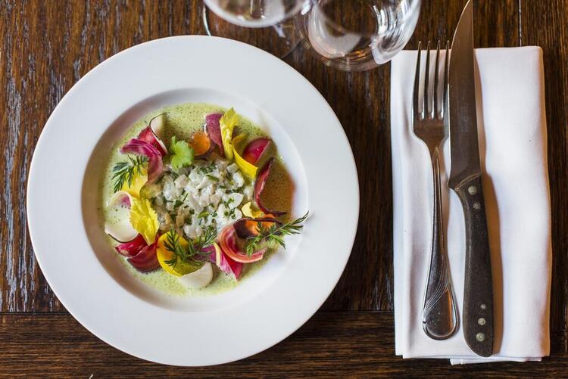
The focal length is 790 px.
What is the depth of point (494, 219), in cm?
56.5
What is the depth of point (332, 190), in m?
0.553
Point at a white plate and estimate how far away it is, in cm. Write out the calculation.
Pixel: (102, 267)
Endpoints: (77, 319), (304, 79)
Apparent size = sqrt((304 - 77)**2 + (319 - 79)**2) = 330 px
True size ~ 23.3 cm
Depth = focal length * true size / apparent size = 790 * 23.3 / 330 = 55.8 cm
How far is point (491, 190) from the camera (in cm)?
56.4
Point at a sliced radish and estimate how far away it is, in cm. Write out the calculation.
Pixel: (261, 187)
Endpoints: (266, 212), (268, 159)
Apparent size = sqrt((268 - 266)**2 + (212 - 159)**2) = 53 px
True size ~ 3.8 cm
Depth = focal length * true size / apparent size = 790 * 3.8 / 53 = 56.6 cm
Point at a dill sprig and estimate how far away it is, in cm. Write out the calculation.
Pixel: (274, 234)
Endpoints: (244, 246), (309, 213)
Apparent size = sqrt((309 - 244)**2 + (246 - 213)**2) = 73 px
True size ~ 5.1 cm
Depth = focal length * true size / apparent size = 790 * 5.1 / 73 = 55.2 cm
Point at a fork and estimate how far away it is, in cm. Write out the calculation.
Pixel: (432, 138)
Endpoints: (428, 43), (441, 338)
Apparent size = sqrt((441 - 428)**2 + (338 - 43)**2) = 295 px
True size ~ 21.1 cm
Depth = focal length * true size / apparent size = 790 * 21.1 / 295 = 56.5 cm
